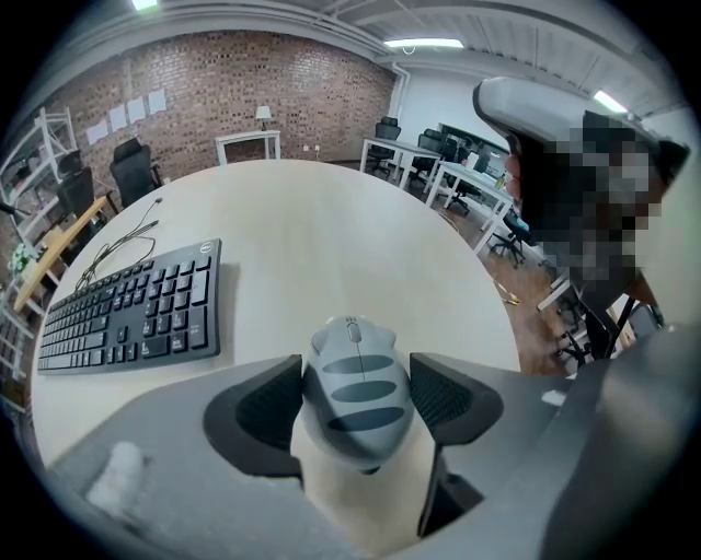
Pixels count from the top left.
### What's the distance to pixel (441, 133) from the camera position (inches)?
102.5 inches

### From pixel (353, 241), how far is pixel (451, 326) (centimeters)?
16.6 centimeters

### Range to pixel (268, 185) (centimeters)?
34.0 centimeters

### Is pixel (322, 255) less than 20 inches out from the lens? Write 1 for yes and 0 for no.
1

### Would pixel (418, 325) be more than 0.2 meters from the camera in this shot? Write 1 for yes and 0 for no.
0

